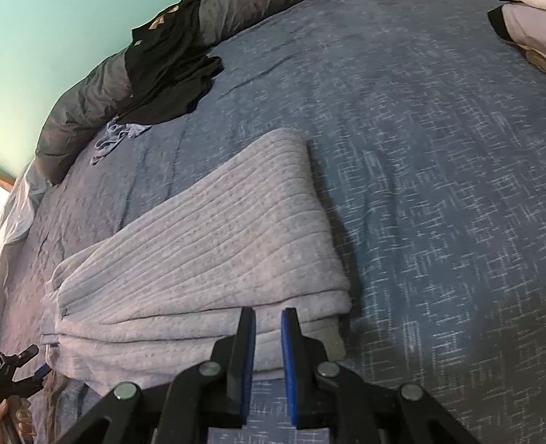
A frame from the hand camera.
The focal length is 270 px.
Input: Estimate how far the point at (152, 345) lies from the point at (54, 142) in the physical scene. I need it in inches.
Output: That's roughly 40.5 in.
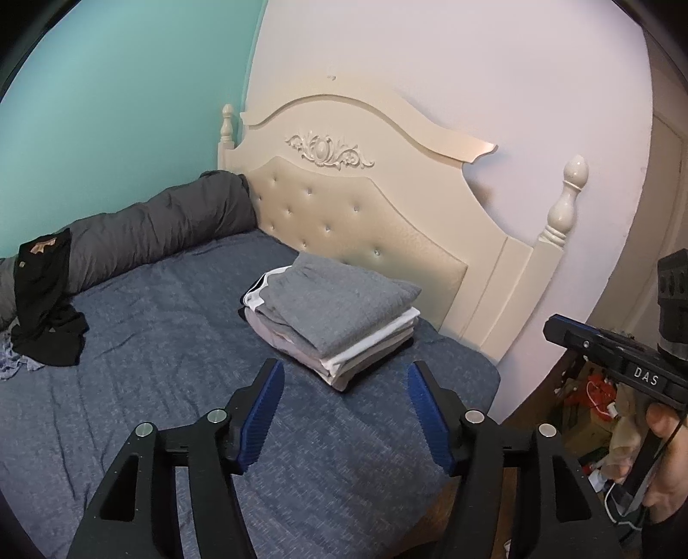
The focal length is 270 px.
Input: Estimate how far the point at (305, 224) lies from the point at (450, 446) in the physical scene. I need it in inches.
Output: That's roughly 34.8 in.
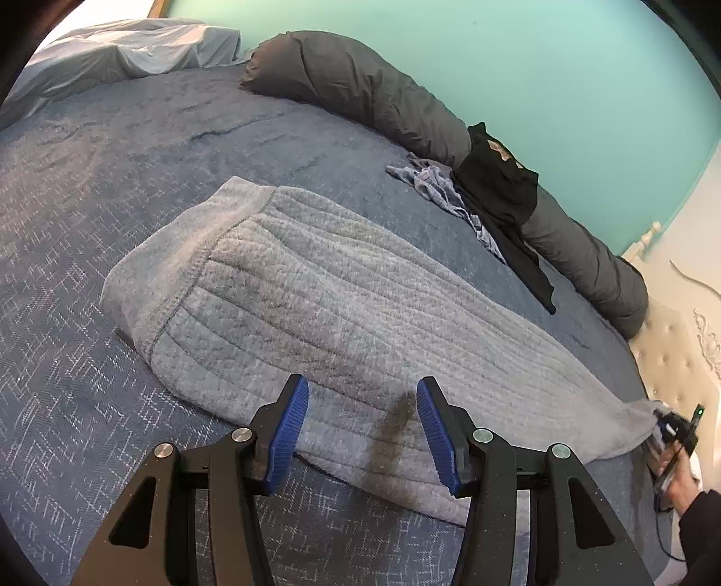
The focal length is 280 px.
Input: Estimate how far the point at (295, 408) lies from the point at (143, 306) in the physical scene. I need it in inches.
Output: That's roughly 3.3 in.
